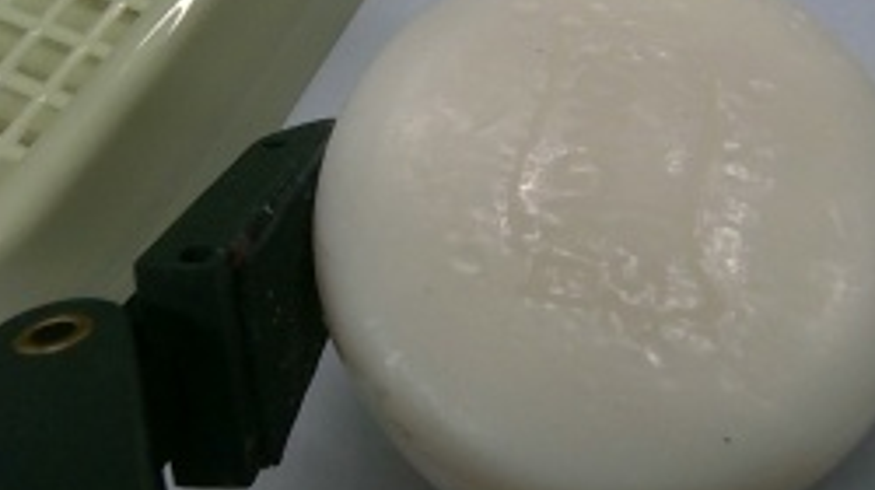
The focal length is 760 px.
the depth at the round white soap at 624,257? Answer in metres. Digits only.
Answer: 0.070
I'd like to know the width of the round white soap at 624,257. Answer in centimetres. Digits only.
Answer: 5.9
